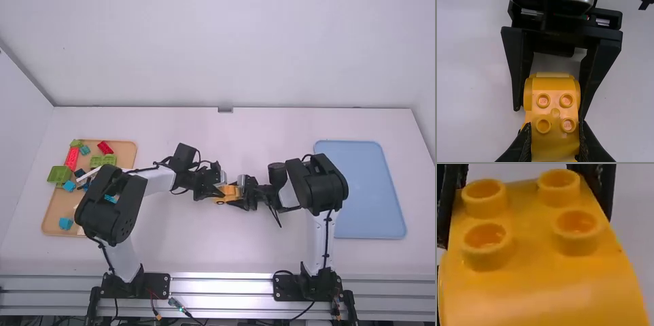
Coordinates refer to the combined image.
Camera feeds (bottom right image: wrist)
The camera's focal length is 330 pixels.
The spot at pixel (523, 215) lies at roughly 7.3 centimetres from the camera.
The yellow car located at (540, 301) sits 5.6 centimetres from the camera.
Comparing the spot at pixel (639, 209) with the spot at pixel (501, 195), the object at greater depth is the spot at pixel (639, 209).
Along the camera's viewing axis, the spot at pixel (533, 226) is 6.9 centimetres out.
